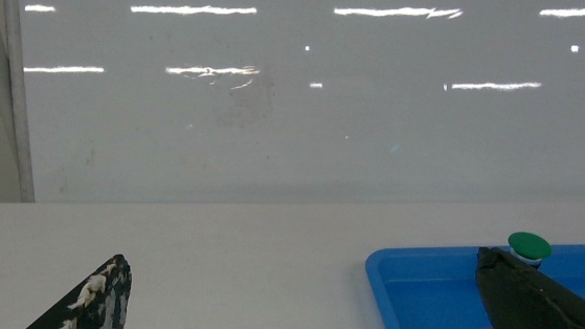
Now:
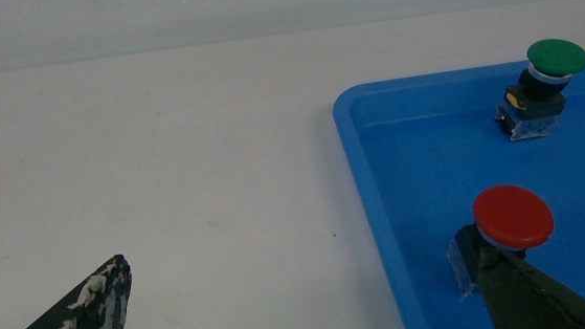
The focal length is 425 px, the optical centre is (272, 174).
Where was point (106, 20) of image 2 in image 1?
[190, 176]
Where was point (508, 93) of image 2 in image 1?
hidden
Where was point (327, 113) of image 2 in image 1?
[358, 268]
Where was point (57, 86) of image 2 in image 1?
[145, 220]
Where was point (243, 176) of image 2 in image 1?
[292, 308]
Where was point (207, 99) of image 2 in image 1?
[264, 245]
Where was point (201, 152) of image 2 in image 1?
[259, 285]
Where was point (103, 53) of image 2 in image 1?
[181, 199]
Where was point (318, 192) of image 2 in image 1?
[352, 327]
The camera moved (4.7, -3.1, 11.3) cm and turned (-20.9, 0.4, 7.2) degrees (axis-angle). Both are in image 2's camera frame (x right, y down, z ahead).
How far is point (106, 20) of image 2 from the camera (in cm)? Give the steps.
In image 1: (190, 176)
Lens distortion: small
With the camera's turn undone = (190, 176) rotated by (20.9, -0.4, -7.2) degrees = (172, 26)
Parallax in x = 172 - 106 = 66 px
Pixels from centre = 172 - 272 = -100 px
Depth = (focal length × move right - pixels from centre × move ahead) / parallax = (425 × 4.7 - (-100) × 11.3) / 66 = (1997.5 - (-1130)) / 66 = 3127.5 / 66 = 47.4 cm
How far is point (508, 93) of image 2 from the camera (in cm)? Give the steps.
In image 1: hidden, so can't triangulate
Depth ≈ 32.1 cm
